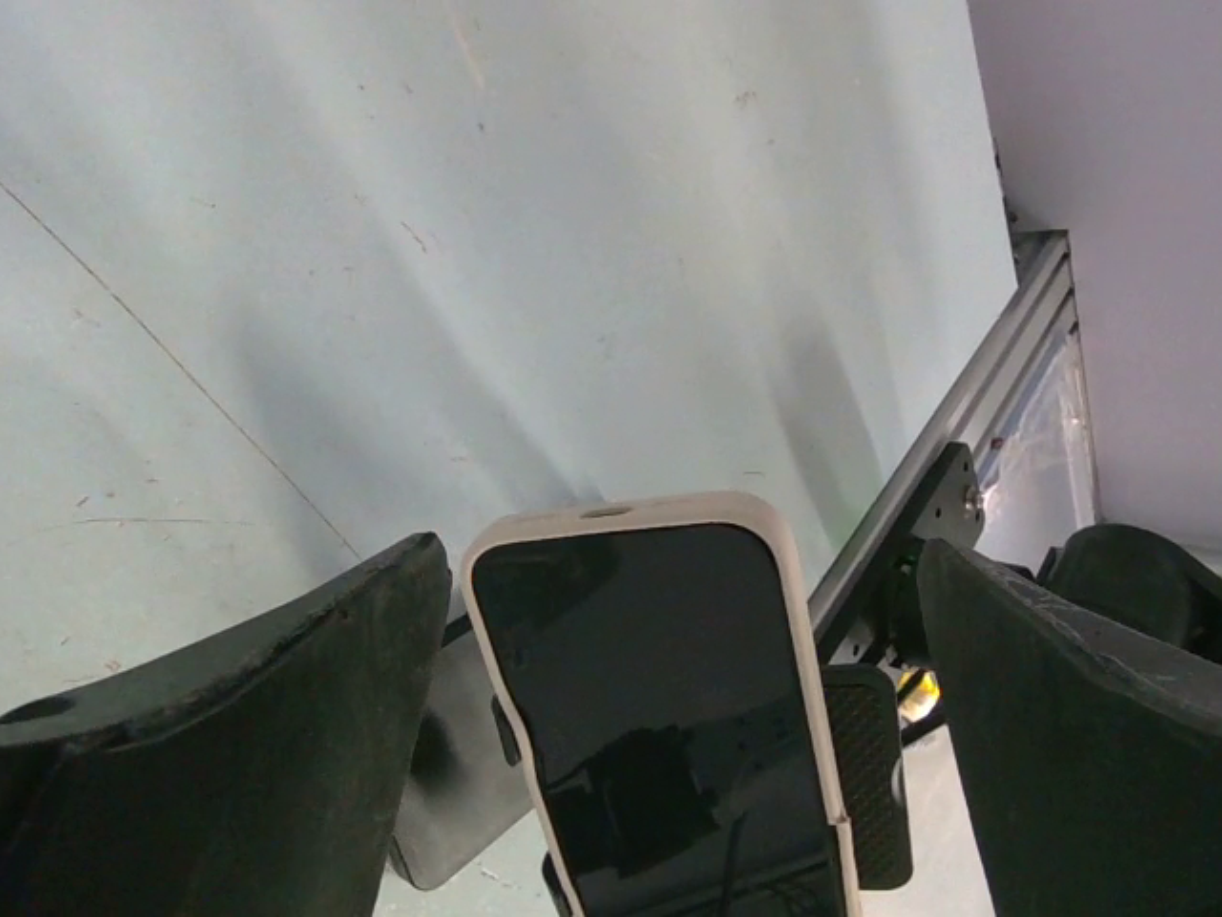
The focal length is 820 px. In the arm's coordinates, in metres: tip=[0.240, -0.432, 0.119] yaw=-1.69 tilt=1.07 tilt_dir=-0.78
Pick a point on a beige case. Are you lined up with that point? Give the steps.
Beige case: at (726, 507)
Where the gripper would land if lowered vertically: (542, 529)
Offset right in the picture ≈ 0.019 m
Offset up in the picture ≈ 0.006 m
Picture right, in the arm's axes = (cos(yaw), sin(yaw)) = (cos(-1.69), sin(-1.69)) = (-0.119, -0.993)
Picture up, in the arm's axes = (-sin(yaw), cos(yaw)) = (0.993, -0.119)
Move = offset right · picture right + offset up · picture up = 0.019 · (-0.119, -0.993) + 0.006 · (0.993, -0.119) = (0.004, -0.020) m
Target = tip + move = (0.240, -0.432) + (0.004, -0.020) = (0.244, -0.452) m
Distance to move = √(0.004² + (-0.020)²) = 0.02040 m
Lined up (within 0.02 m)? 0.02040 ≥ 0.02, so no
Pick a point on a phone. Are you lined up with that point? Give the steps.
Phone: at (634, 602)
Where the gripper would land if lowered vertically: (542, 529)
Offset right in the picture ≈ 0.012 m
Offset up in the picture ≈ -0.016 m
Picture right, in the arm's axes = (cos(yaw), sin(yaw)) = (cos(-1.69), sin(-1.69)) = (-0.119, -0.993)
Picture up, in the arm's axes = (-sin(yaw), cos(yaw)) = (0.993, -0.119)
Move = offset right · picture right + offset up · picture up = 0.012 · (-0.119, -0.993) + (-0.016) · (0.993, -0.119) = (-0.017, -0.010) m
Target = tip + move = (0.240, -0.432) + (-0.017, -0.010) = (0.223, -0.442) m
Distance to move = √((-0.017)² + (-0.010)²) = 0.01972 m
Lined up (within 0.02 m)? 0.01972 < 0.02, so yes
